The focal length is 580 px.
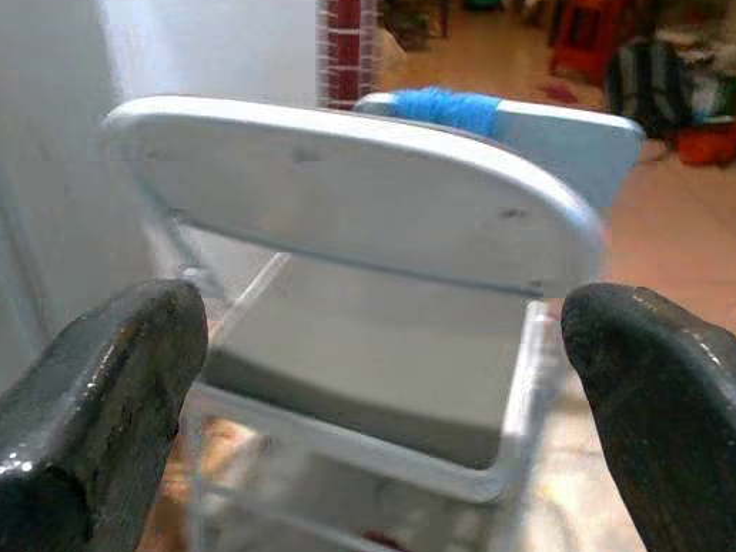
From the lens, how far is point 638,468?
8.2 cm

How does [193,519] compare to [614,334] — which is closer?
[614,334]

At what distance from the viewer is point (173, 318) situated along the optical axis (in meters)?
0.09

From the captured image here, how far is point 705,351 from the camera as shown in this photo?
0.07 metres

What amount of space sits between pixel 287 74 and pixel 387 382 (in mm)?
485

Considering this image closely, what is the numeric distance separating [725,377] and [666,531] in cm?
2.3

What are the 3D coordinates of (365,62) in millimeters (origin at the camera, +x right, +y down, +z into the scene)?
(-4, -305, 814)

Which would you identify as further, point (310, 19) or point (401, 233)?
point (310, 19)

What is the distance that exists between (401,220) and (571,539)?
2.388 ft

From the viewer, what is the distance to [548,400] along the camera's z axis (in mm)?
564

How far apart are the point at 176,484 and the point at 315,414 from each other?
39.2cm

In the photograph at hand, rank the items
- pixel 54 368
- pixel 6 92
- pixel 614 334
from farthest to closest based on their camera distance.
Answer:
pixel 6 92 → pixel 614 334 → pixel 54 368

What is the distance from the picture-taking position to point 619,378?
0.09 m

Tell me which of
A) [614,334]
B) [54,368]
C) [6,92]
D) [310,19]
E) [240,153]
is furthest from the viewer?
[310,19]

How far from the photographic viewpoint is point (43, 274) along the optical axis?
23.80 inches

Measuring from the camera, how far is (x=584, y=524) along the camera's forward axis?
0.94 meters

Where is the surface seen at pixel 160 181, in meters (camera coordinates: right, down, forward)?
(-0.182, -0.083, 0.493)

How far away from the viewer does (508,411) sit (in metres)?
0.61

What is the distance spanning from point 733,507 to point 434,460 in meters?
0.54

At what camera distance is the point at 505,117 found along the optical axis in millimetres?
722

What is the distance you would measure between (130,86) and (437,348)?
602 millimetres

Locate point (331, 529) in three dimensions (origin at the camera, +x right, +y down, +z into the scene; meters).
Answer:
(-0.048, 0.331, 0.749)

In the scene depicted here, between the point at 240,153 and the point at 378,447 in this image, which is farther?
the point at 378,447
